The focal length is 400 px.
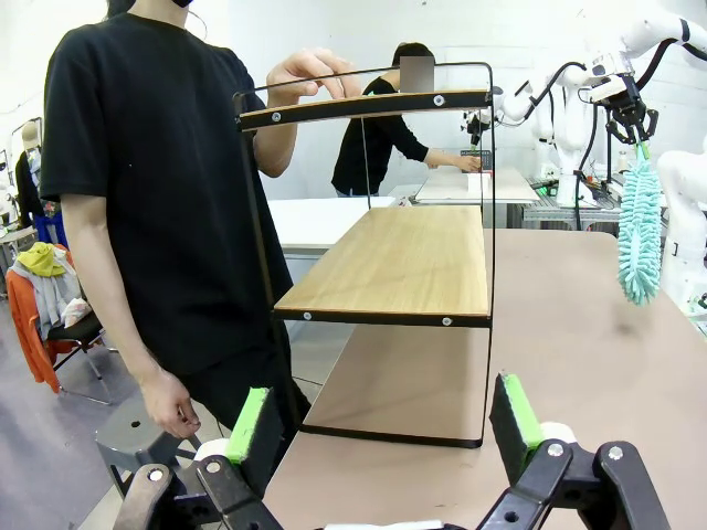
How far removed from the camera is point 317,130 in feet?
9.002

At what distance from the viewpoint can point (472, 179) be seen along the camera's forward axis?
2.059 m

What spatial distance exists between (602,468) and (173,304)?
21.46 inches

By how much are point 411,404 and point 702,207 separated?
843mm

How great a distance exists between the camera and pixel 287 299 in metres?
0.384

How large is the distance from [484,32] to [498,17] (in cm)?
19.3

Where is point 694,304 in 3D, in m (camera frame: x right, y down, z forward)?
(0.822, 0.047, 0.745)

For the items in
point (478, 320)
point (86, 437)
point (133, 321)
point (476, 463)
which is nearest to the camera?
point (478, 320)

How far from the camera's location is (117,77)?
0.391 metres

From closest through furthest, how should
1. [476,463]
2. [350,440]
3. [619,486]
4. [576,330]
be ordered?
[619,486] < [476,463] < [350,440] < [576,330]

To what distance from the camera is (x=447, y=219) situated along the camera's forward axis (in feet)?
1.929

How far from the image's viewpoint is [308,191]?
261.4 centimetres

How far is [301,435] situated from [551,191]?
81.86 inches

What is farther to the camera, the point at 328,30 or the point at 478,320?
the point at 328,30

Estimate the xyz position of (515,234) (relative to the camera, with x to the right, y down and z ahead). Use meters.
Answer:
(0.407, -0.135, 1.002)

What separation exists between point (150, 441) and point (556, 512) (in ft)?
3.487

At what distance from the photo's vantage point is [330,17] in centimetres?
286.8

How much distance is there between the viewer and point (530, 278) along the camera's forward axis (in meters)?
0.746

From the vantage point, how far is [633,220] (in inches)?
20.28

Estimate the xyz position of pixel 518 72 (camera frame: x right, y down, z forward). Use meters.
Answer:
(1.264, -1.719, 2.740)

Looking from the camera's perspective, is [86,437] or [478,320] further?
[86,437]

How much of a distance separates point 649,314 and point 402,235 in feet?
1.503

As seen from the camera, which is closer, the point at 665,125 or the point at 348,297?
the point at 348,297
